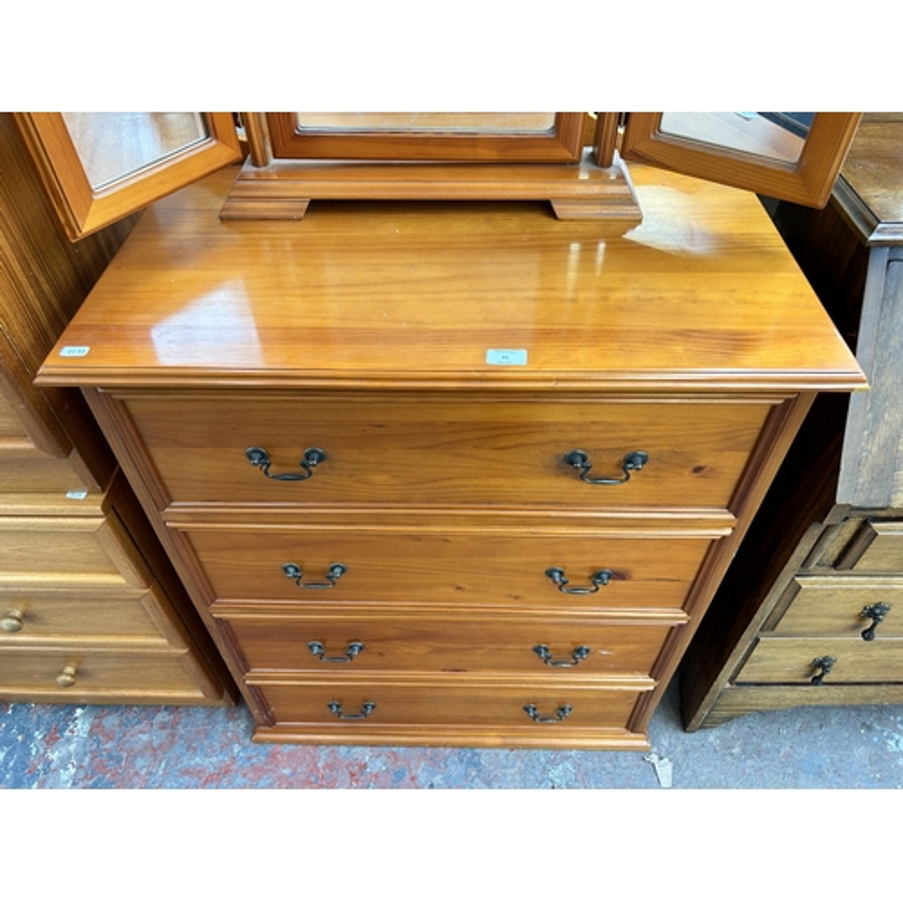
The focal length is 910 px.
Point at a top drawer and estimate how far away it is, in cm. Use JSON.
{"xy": [446, 448], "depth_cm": 99.5}
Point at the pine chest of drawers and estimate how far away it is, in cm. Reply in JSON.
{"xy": [452, 443], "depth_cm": 98.9}
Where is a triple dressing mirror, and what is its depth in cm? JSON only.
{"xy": [427, 156], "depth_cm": 107.0}
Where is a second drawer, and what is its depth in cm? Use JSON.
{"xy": [452, 564], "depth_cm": 113.8}
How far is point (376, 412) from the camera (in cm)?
96.3
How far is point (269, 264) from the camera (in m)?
1.025
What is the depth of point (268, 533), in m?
1.104
